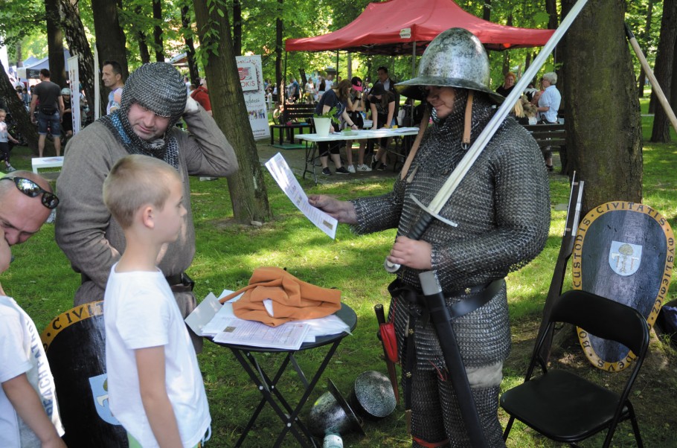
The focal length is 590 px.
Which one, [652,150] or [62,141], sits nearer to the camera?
[652,150]

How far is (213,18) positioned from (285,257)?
260cm

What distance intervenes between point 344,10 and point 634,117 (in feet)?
59.6

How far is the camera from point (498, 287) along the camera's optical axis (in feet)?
7.32

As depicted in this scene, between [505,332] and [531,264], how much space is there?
364 cm

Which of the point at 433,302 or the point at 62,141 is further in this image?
the point at 62,141

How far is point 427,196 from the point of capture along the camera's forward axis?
85.5 inches

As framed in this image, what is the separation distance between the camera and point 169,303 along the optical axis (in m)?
1.65

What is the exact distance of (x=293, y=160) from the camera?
467 inches

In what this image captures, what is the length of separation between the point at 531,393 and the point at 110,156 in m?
2.09

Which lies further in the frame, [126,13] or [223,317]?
[126,13]

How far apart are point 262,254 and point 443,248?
4.17 meters

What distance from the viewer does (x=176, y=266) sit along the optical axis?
2.40m

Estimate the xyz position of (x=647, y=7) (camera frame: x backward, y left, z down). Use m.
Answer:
(-19.78, -10.43, -7.30)

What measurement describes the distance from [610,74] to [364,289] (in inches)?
104

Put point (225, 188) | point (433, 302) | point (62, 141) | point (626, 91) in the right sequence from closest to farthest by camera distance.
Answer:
point (433, 302), point (626, 91), point (225, 188), point (62, 141)

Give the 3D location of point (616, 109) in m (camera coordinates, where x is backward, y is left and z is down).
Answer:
(-3.43, -1.63, -0.67)

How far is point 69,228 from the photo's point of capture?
2.13 metres

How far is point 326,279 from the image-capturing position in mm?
5391

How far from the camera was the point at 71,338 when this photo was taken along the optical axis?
2.14 meters

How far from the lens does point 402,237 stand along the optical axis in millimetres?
2059

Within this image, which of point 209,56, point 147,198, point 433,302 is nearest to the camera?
point 147,198

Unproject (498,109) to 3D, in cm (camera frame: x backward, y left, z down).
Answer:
(-203, -56, -40)
